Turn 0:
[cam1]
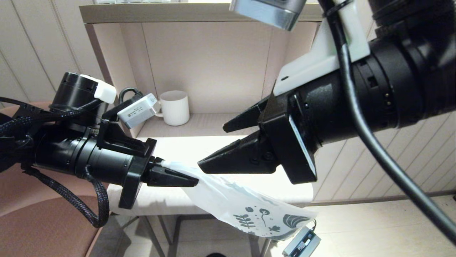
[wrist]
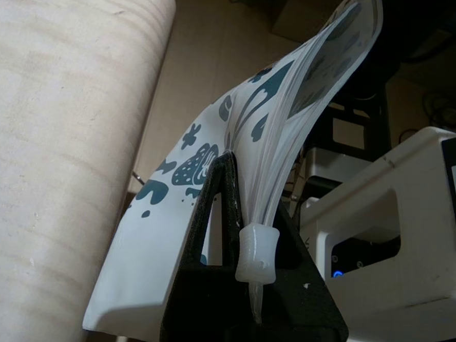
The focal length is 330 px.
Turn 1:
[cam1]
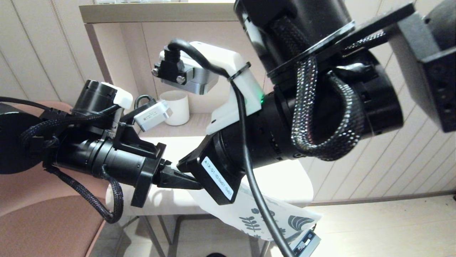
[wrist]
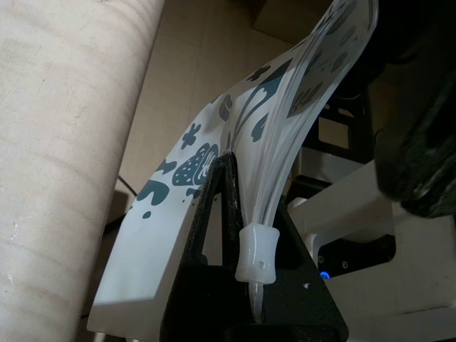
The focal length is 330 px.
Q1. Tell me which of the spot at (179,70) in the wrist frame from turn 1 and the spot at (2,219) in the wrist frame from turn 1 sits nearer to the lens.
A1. The spot at (179,70) in the wrist frame from turn 1 and the spot at (2,219) in the wrist frame from turn 1 differ in depth, and the closer of them is the spot at (2,219) in the wrist frame from turn 1.

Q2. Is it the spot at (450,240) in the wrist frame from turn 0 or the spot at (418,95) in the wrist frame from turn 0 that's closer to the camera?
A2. Depth-wise, of the spot at (450,240) in the wrist frame from turn 0 and the spot at (418,95) in the wrist frame from turn 0, the nearer is the spot at (450,240) in the wrist frame from turn 0.

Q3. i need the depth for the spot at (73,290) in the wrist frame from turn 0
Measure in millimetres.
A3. The spot at (73,290) in the wrist frame from turn 0 appears at a camera distance of 190 mm.

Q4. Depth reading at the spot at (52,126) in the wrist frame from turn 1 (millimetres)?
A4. The camera is separated from the spot at (52,126) in the wrist frame from turn 1 by 201 mm.

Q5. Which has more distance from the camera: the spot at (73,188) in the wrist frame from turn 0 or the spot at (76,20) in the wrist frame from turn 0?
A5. Of the spot at (76,20) in the wrist frame from turn 0 and the spot at (73,188) in the wrist frame from turn 0, the camera is farther from the spot at (76,20) in the wrist frame from turn 0.

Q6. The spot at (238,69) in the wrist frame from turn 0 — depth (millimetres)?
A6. The distance between the camera and the spot at (238,69) in the wrist frame from turn 0 comes out to 1394 mm.

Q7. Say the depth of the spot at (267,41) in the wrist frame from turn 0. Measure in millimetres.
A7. The picture puts the spot at (267,41) in the wrist frame from turn 0 at a depth of 1511 mm.

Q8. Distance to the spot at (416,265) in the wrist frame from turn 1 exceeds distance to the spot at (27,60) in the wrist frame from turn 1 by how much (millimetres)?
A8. The spot at (416,265) in the wrist frame from turn 1 sits deeper in the scene than the spot at (27,60) in the wrist frame from turn 1, by 37 mm.

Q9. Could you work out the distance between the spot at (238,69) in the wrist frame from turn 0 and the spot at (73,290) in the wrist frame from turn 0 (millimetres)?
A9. Measured point to point, the spot at (238,69) in the wrist frame from turn 0 and the spot at (73,290) in the wrist frame from turn 0 are 1307 mm apart.

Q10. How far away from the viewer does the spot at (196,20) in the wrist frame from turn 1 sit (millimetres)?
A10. Measured from the camera, the spot at (196,20) in the wrist frame from turn 1 is 1403 mm away.

